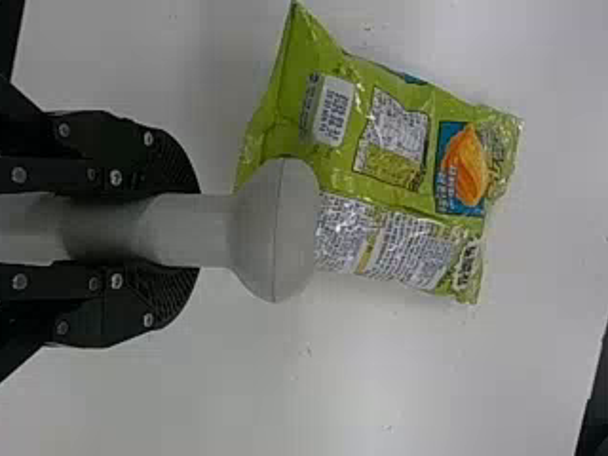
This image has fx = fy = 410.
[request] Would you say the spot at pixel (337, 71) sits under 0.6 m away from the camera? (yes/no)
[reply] yes
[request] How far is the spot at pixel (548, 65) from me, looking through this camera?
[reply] 0.385 m
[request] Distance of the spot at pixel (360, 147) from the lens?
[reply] 0.266 m
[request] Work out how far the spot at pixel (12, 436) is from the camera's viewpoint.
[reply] 0.260 m
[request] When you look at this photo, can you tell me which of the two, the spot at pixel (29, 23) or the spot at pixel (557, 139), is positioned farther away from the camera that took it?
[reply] the spot at pixel (557, 139)
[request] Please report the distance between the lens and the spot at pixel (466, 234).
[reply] 0.313 m
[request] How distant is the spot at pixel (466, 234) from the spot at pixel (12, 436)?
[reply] 0.331 m
